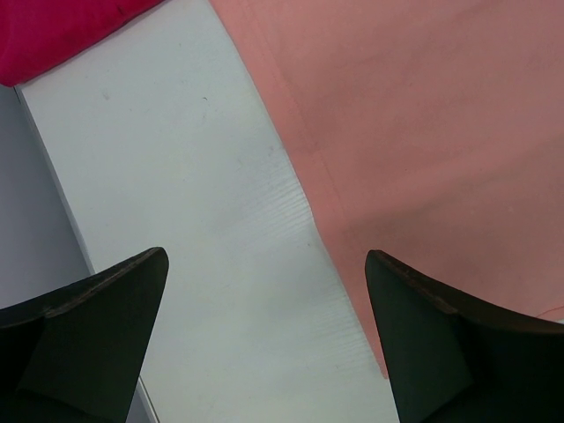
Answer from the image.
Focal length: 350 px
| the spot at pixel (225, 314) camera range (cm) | 30.6 |
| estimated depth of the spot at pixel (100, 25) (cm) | 30.9 |
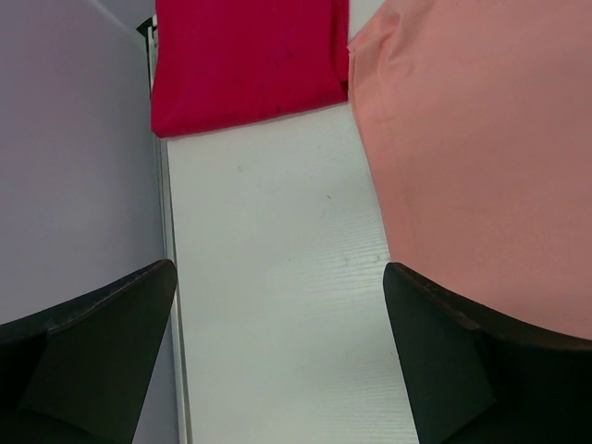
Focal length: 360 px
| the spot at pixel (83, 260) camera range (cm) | 38.0 |
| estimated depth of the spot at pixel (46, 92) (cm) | 38.8 |
